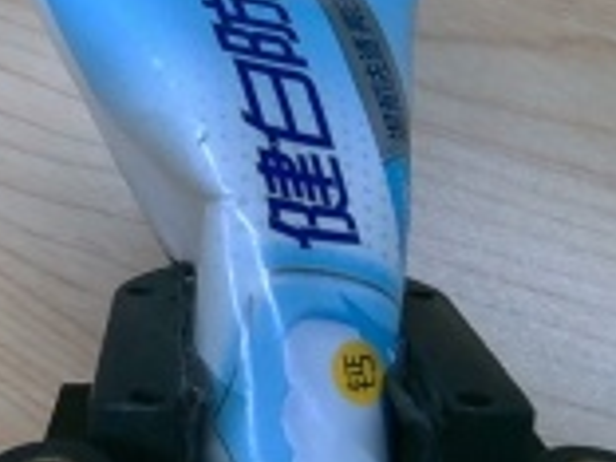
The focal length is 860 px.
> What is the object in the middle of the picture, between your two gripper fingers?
It is a blue and white tube, probably of toothpaste.
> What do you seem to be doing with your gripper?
Gripping a toothpaste tube
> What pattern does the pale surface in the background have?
Wood grain
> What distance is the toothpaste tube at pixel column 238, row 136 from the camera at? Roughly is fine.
Roughly 3 in from the viewpoint.
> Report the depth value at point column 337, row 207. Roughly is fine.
Somewhere near 3 in.
